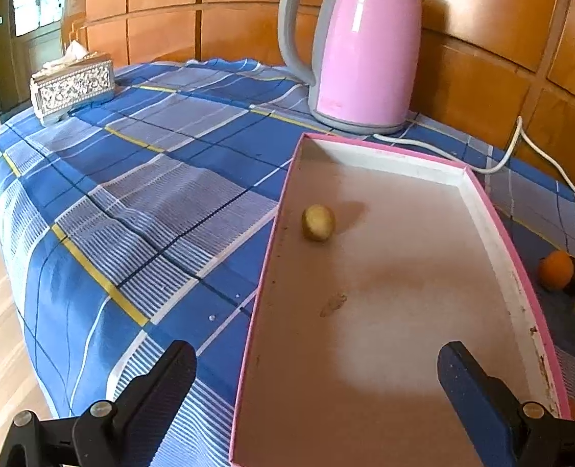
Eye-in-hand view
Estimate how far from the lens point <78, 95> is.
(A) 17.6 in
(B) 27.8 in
A
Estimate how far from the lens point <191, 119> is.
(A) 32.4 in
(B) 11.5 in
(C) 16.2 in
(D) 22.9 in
C
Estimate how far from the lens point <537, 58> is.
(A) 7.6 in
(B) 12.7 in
B
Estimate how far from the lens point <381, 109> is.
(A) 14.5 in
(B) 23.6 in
A
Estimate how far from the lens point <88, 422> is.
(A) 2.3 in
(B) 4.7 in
A
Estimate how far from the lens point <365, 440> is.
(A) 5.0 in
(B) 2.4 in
A
